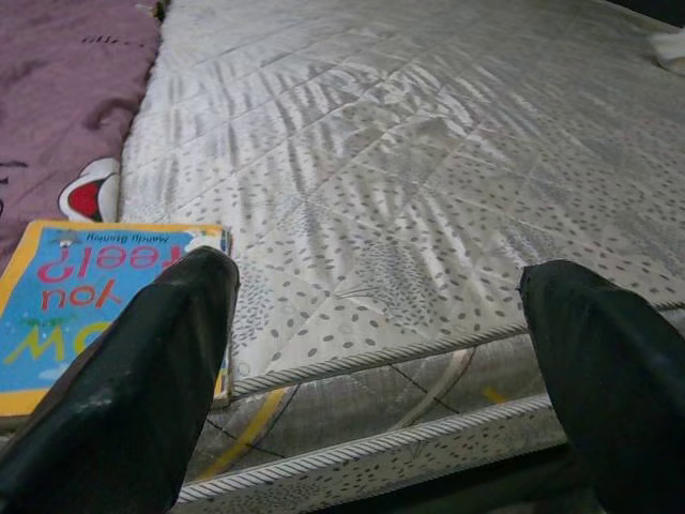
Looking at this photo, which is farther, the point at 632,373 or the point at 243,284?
the point at 243,284

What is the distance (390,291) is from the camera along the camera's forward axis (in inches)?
15.08

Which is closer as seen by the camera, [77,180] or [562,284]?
[562,284]

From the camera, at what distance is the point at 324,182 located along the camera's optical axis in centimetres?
50.1

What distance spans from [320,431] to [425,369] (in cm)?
9.2

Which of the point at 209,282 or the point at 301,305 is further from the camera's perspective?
the point at 301,305

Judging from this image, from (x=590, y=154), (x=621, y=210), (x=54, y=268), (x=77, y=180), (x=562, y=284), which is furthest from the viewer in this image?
(x=590, y=154)

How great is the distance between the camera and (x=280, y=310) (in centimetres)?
36.2

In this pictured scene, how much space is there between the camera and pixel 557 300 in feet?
0.284

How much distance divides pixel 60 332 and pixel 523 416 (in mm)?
380

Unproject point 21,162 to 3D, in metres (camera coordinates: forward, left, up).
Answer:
(0.445, 0.327, 0.092)

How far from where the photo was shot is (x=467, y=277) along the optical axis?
0.403 meters

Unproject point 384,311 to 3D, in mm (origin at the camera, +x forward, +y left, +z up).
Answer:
(366, -36, -49)

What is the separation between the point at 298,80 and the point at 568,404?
2.323ft

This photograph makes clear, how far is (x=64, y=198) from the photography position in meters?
0.410

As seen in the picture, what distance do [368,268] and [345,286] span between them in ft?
0.107

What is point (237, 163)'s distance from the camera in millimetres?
521

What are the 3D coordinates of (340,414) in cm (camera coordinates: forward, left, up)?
(32.5, 0.1, -12.1)

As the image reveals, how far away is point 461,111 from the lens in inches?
26.13

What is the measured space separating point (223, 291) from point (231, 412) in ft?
0.796

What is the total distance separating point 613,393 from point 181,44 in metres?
0.899

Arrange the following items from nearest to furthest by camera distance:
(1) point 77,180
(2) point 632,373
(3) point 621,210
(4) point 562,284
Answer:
(2) point 632,373, (4) point 562,284, (1) point 77,180, (3) point 621,210

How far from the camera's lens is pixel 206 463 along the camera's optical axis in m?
0.308
